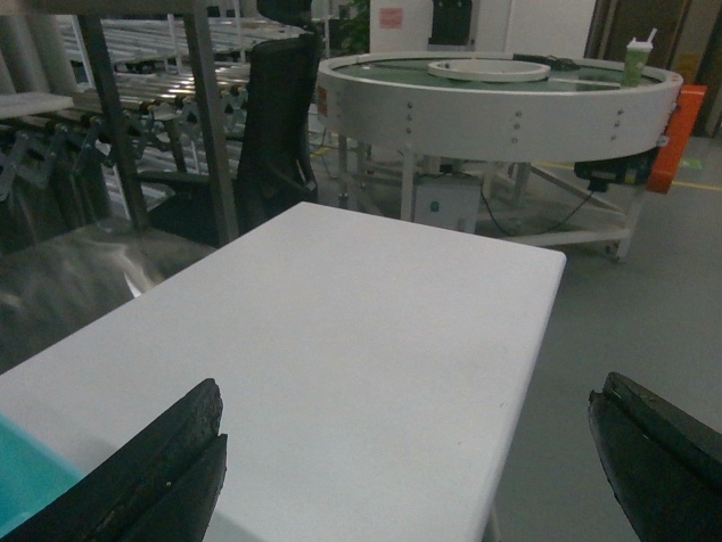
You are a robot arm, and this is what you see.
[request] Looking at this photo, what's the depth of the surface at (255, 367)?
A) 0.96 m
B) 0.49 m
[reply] B
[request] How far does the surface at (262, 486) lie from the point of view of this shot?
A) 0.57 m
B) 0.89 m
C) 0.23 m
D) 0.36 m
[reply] D
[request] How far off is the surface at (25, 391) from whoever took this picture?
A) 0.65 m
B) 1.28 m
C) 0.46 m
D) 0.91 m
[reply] C
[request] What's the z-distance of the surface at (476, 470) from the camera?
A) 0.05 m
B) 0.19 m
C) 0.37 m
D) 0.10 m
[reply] C
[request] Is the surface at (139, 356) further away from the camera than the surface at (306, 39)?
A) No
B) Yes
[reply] A
